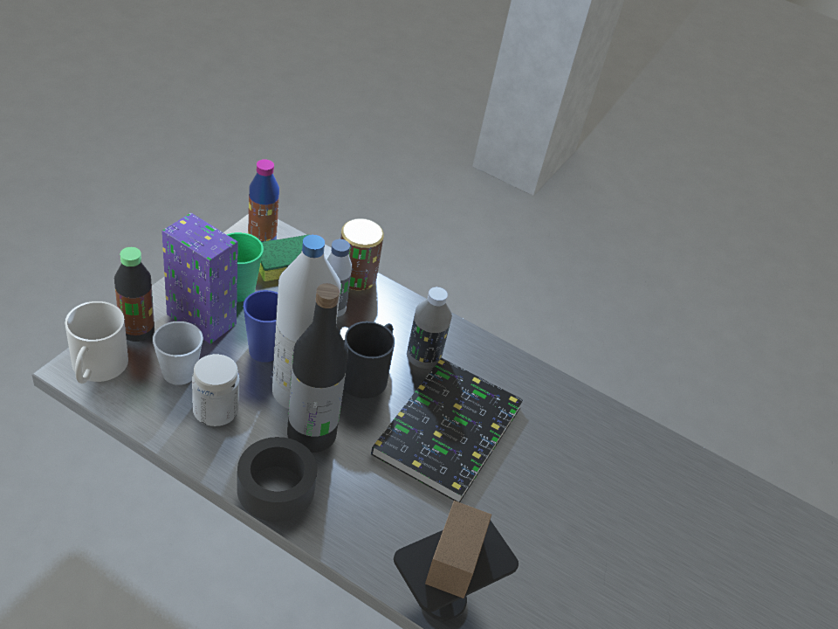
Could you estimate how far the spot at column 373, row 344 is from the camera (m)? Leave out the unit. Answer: 1.51
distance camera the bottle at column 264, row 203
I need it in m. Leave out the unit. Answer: 1.63
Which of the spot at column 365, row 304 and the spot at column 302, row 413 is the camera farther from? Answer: spot at column 365, row 304
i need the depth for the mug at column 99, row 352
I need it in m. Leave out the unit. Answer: 1.38
